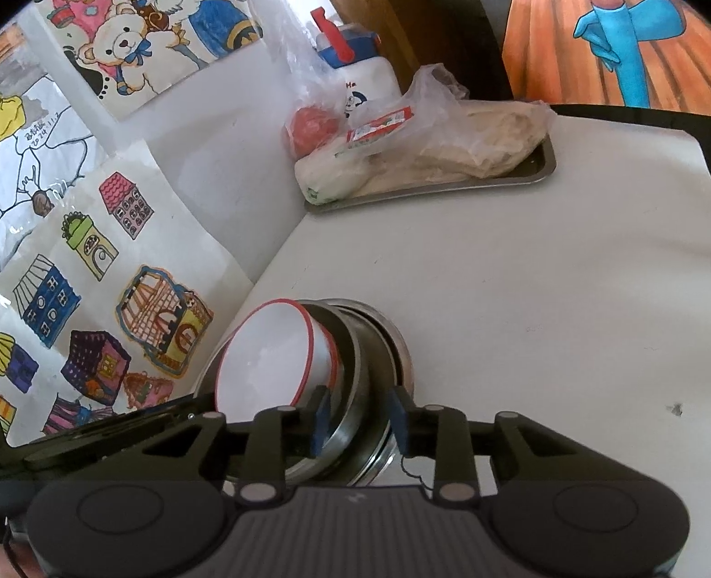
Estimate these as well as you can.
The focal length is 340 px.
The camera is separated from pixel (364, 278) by 0.31 m.
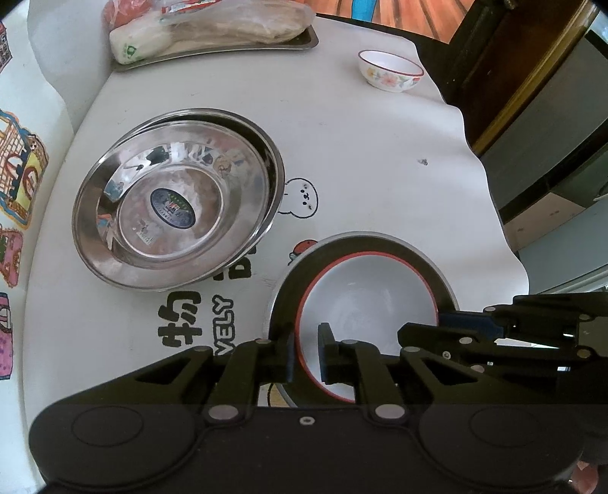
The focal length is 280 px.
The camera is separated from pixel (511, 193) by 0.71 m.
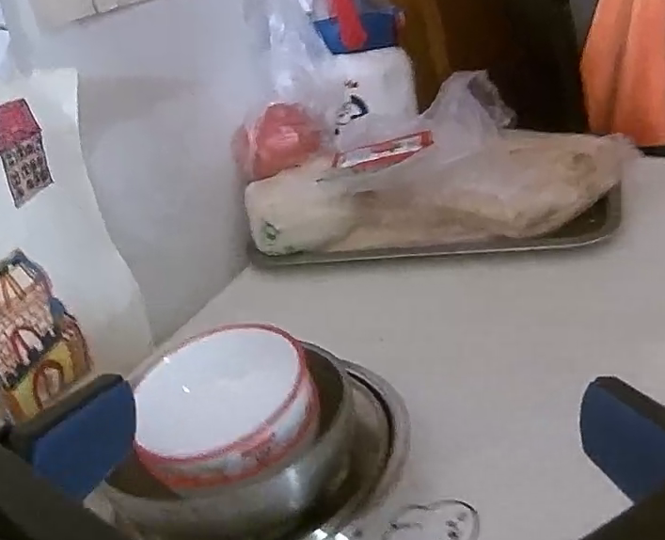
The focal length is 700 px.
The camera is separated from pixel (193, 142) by 0.56 m.
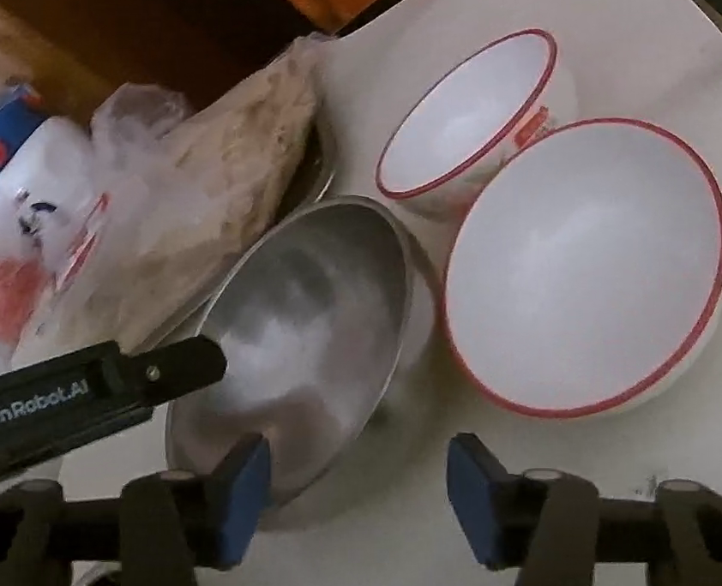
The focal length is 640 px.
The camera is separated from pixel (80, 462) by 0.41 m.
